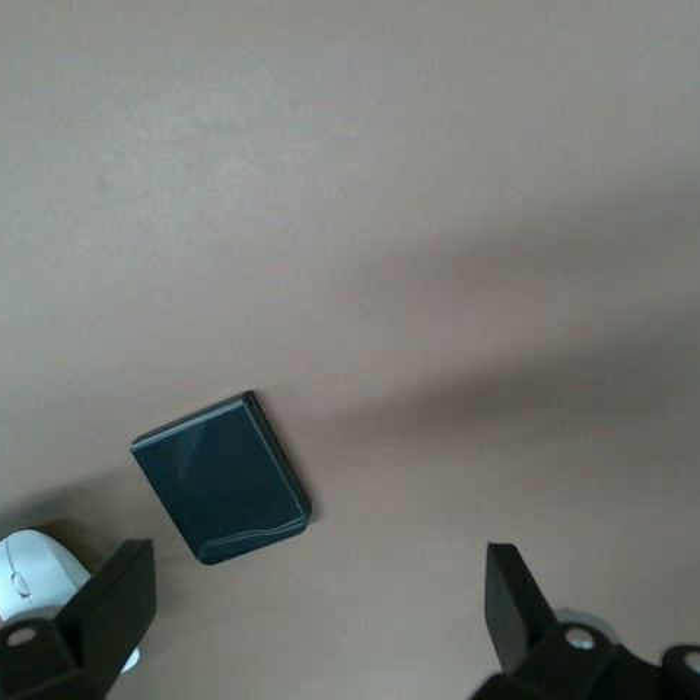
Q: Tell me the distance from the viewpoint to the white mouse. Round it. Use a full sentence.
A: The distance between the lens and the white mouse is 32 cm.
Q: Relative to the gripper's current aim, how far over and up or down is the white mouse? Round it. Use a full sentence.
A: For a straight-on approach to the white mouse, shift the end effector 17 cm to the left and 8 cm down.
